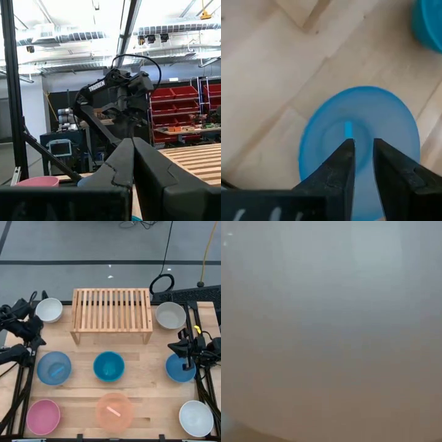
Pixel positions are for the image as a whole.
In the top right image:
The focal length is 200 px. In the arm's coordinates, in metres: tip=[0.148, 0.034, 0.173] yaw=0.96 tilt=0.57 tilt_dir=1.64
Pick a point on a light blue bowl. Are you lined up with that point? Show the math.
Light blue bowl: at (360, 138)
Going straight down, the gripper lands at: (298, 126)
Error right in the image ≈ 0.097 m
Error up in the image ≈ -0.022 m
Image right, in the arm's axes = (cos(yaw), sin(yaw)) = (cos(0.96), sin(0.96)) = (0.574, 0.819)
Image up, in the arm's axes = (-sin(yaw), cos(yaw)) = (-0.819, 0.574)
Move = error right × image right + error up × image up = 0.097 × (0.574, 0.819) + (-0.022) × (-0.819, 0.574) = (0.074, 0.067) m
New position = tip + move = (0.148, 0.034) + (0.074, 0.067) = (0.222, 0.101) m
Length of the move = √(0.074² + 0.067²) = 0.100 m
Lined up (within 0.02 m)? 0.100 ≥ 0.02, so no
